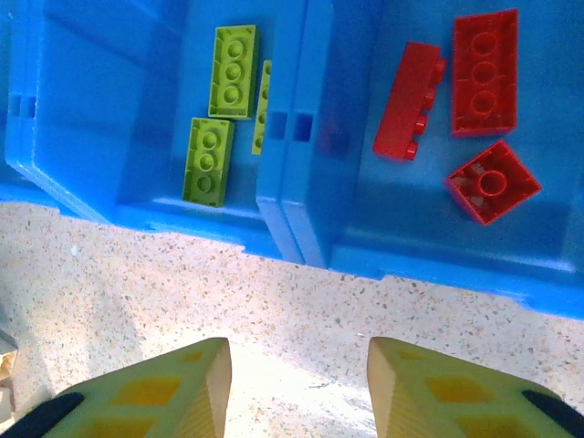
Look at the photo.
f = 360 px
Prompt: Which sideways direction should the gripper take to stay clear of the small red plastic brick at (x=494, y=182)?
Response: left

Prompt: Against the red lego at (x=485, y=38), is the small red plastic brick at (x=494, y=182) down or up in the picture?
Response: down

Prompt: Is the red lego at (x=485, y=38) currently to the left of your hand? Reply YES or NO.
Response: NO

